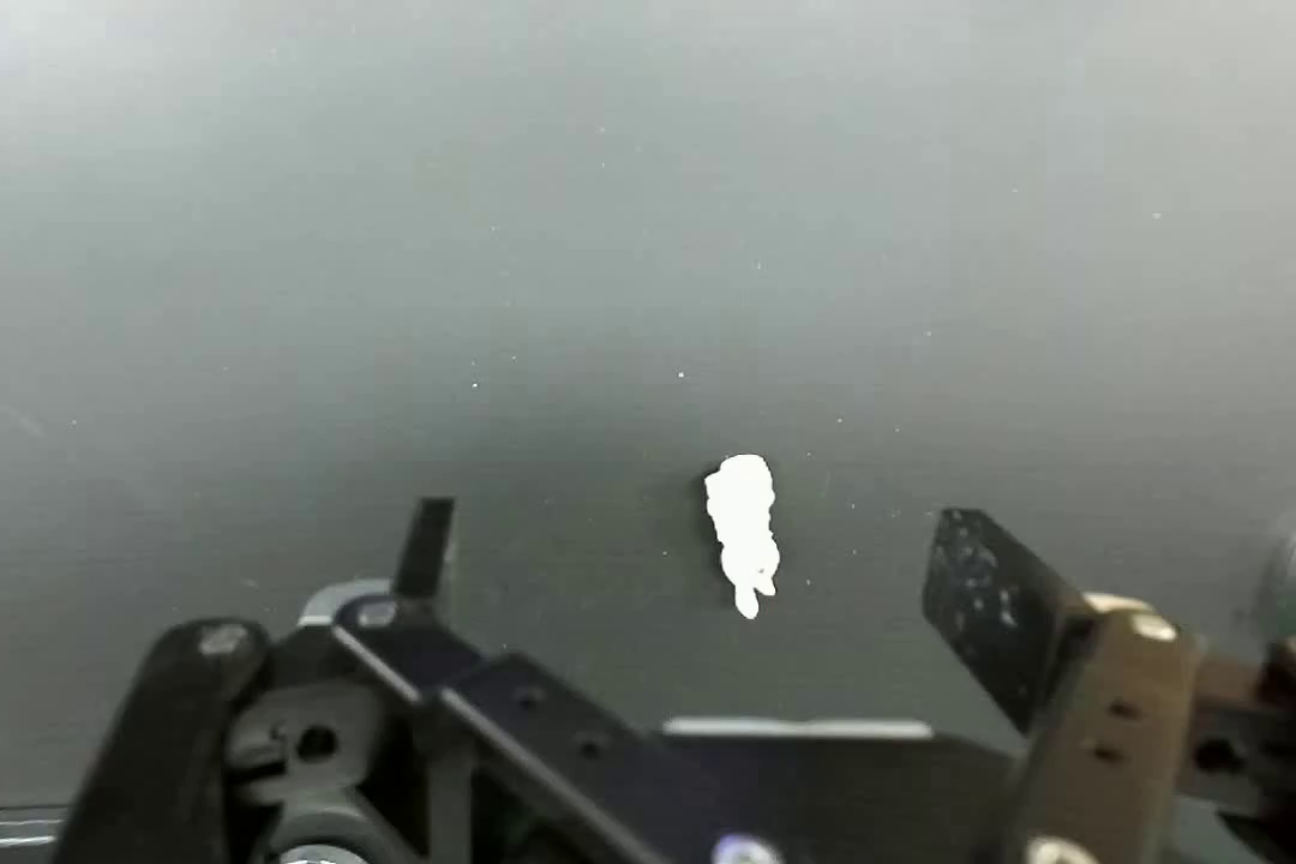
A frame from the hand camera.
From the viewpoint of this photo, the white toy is 0.52 metres away.
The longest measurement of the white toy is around 0.10 metres.
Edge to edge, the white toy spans 0.04 metres.
